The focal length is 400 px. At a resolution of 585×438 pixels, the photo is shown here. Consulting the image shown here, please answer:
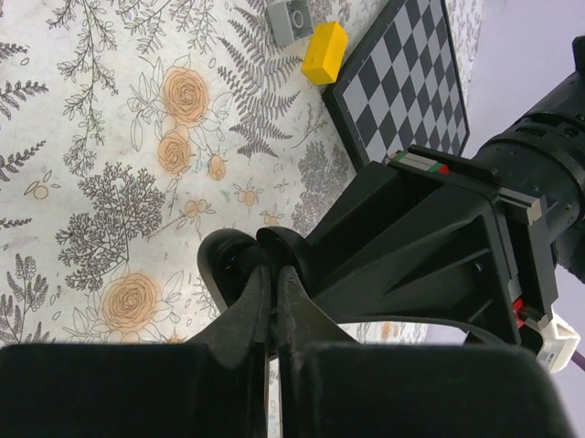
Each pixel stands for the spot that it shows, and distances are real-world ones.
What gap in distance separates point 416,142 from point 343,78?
194 mm

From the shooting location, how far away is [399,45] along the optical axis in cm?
47.6

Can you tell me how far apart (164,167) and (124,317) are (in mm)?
104

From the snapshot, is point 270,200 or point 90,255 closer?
point 90,255

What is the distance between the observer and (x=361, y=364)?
3.3 centimetres

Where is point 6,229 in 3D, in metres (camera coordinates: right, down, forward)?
(-0.150, 0.006, 0.199)

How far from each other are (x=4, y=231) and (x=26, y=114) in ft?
0.205

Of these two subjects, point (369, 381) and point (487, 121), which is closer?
point (369, 381)

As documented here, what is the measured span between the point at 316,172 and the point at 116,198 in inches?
8.42

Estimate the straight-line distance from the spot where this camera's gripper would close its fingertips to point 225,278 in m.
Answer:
0.020

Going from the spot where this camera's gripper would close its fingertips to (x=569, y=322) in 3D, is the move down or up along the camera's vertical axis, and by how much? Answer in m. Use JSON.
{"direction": "down", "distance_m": 0.135}

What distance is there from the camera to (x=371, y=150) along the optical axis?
0.447 m

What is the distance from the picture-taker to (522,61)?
714 mm

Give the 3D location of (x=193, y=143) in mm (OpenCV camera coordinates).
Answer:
(-72, -55, 285)

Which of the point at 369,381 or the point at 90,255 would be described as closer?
the point at 369,381

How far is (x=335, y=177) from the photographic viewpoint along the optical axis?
433mm

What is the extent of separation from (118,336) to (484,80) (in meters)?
0.761

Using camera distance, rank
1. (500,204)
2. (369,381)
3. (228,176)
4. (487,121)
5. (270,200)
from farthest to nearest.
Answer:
1. (487,121)
2. (270,200)
3. (228,176)
4. (500,204)
5. (369,381)

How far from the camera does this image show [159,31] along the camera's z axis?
0.255 meters

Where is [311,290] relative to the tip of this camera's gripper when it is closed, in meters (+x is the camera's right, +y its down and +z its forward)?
(0.014, 0.008, 0.007)

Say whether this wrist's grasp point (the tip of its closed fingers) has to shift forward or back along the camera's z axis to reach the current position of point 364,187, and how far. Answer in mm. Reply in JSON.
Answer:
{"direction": "forward", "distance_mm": 43}

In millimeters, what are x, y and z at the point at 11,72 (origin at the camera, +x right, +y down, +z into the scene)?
(-143, -75, 194)

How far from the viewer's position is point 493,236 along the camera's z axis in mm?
157

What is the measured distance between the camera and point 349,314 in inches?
6.41

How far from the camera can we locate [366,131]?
433 mm

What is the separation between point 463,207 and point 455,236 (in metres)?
0.018

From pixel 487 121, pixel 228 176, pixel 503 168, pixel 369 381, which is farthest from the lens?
pixel 487 121
